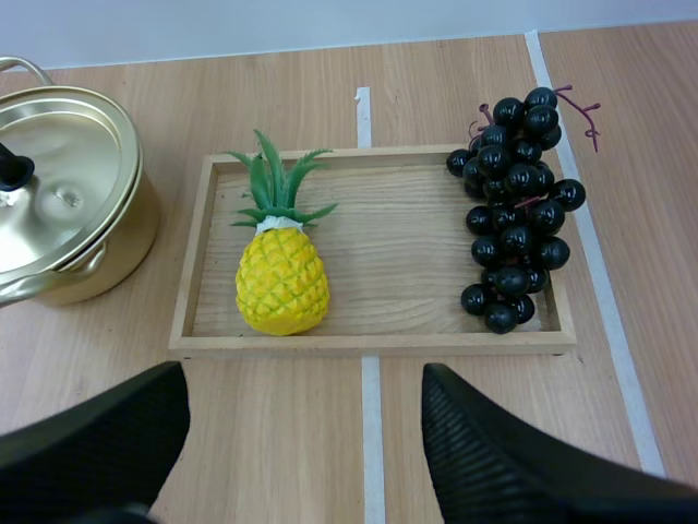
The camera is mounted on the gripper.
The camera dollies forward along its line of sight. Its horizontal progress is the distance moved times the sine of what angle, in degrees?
25
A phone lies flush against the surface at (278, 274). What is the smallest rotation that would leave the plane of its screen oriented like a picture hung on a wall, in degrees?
84
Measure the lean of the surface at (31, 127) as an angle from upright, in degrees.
83
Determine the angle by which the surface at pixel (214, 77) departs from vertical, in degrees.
90
